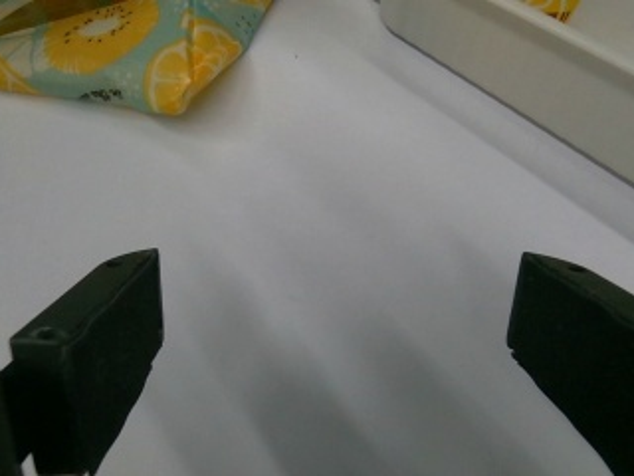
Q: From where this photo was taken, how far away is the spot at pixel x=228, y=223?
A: 14.9 cm
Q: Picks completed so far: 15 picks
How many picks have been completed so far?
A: 15 picks have been completed so far.
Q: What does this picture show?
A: A robot gripper's two dark fingers are over a plain white surface, with a fruit-patterned item and part of a white container near the top.
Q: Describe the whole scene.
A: Two black gripper fingers reach in from the left and right over a white surface with soft shadows on it. At the top left is part of an item with a teal and yellow fruit print, and at the top right is the edge of a white container with something yellow inside.
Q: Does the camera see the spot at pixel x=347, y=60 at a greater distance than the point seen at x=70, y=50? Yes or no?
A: yes
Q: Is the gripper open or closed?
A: It is open.
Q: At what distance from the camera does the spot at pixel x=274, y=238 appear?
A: 14.7 cm
